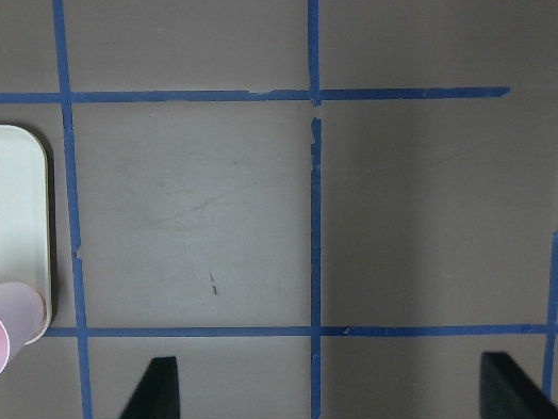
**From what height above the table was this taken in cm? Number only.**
48.0

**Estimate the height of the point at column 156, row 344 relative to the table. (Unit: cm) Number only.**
0.0

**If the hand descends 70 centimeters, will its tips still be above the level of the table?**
Nope

